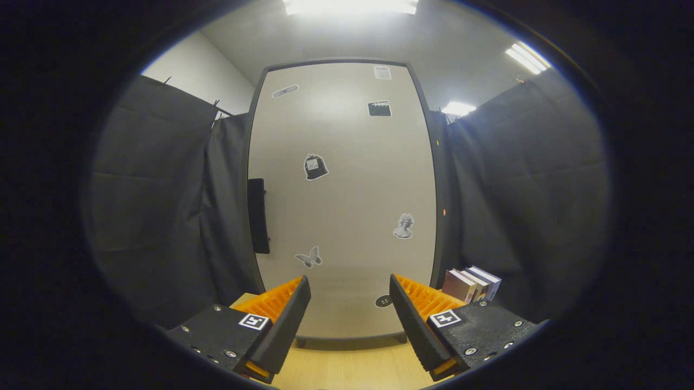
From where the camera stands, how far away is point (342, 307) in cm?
29.2

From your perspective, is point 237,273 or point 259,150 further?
point 237,273

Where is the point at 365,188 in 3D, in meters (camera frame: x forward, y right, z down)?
(0.287, 0.023, -0.026)

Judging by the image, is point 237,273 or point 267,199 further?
point 237,273

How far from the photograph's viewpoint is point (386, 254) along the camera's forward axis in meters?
0.292

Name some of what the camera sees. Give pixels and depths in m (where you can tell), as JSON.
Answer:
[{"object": "cabinet", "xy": [341, 206], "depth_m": 0.287}, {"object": "table", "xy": [347, 368]}]

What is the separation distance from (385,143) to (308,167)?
138 mm

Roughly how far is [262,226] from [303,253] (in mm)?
89

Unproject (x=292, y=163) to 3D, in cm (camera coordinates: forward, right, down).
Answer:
(28.3, -10.0, -7.5)

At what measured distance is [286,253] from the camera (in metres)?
0.286

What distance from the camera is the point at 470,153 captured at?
2.345 feet

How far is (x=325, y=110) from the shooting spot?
0.924 ft

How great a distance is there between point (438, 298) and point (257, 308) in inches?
4.58

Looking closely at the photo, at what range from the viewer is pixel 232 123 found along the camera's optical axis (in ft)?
3.035

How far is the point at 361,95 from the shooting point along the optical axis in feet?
0.924

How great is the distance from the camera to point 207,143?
0.867m

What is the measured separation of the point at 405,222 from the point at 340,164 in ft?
0.510

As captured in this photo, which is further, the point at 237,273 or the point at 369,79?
the point at 237,273
